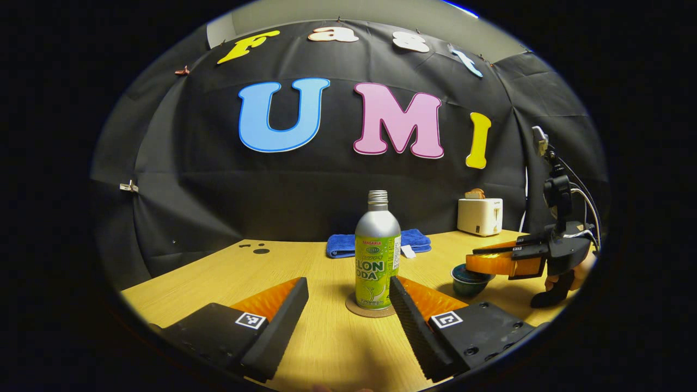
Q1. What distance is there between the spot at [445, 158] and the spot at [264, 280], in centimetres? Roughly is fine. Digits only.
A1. 76

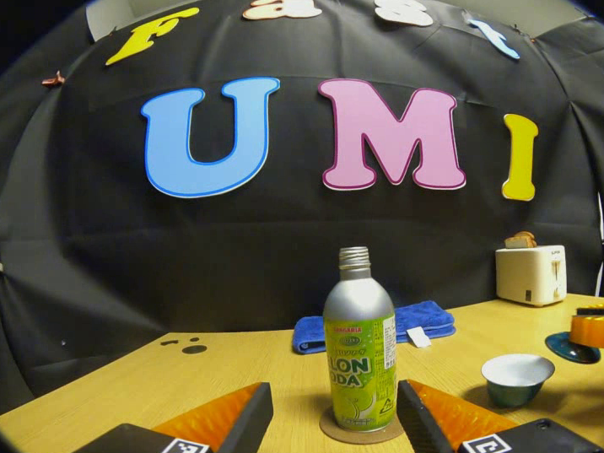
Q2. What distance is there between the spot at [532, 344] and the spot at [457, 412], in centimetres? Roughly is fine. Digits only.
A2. 40

